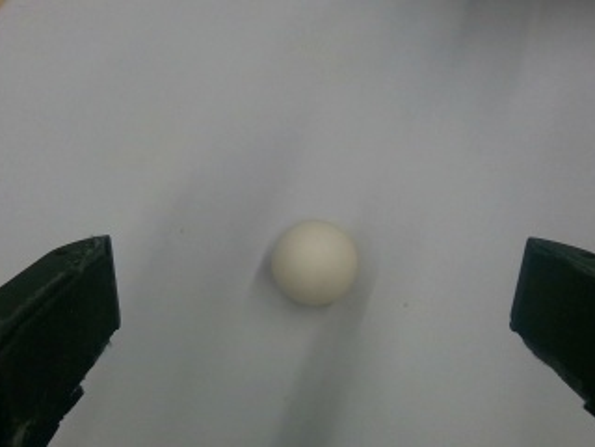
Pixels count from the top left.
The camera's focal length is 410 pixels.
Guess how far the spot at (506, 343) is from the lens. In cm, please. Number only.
19.5

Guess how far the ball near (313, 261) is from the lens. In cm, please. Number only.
18.0

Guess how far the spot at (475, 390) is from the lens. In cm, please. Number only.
18.8

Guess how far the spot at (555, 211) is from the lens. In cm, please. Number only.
21.9

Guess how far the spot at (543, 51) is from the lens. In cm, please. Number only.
26.4

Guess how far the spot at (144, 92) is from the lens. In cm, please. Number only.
27.7

